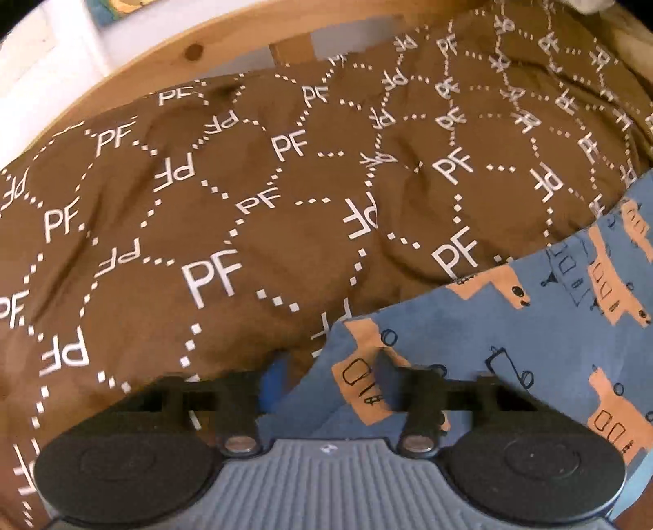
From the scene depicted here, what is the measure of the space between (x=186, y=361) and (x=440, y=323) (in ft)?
0.46

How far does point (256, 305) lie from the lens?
0.16m

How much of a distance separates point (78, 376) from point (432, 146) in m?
0.29

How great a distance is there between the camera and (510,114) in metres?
0.21

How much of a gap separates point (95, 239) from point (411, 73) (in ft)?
1.15

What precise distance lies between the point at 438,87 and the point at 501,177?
6.26 inches

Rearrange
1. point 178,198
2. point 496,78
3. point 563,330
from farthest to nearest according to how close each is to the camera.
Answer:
point 496,78 > point 178,198 > point 563,330

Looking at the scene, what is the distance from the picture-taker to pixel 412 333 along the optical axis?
0.546ft

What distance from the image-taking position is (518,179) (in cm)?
18.7

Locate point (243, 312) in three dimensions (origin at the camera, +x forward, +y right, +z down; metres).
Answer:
(0.153, -0.045, 0.016)

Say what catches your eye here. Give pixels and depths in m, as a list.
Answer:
- curved wooden rail (123, 69): 0.191 m
- brown blanket (245, 184): 0.210 m

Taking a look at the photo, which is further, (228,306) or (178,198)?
(178,198)

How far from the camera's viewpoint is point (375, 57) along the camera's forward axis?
0.28 metres

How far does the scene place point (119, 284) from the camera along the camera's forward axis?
14.3cm

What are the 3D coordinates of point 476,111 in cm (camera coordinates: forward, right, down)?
(23.1, 14.1, -16.4)

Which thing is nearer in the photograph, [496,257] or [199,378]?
[199,378]

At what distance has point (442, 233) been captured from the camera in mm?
195

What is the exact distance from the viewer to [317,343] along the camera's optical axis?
17.3 centimetres
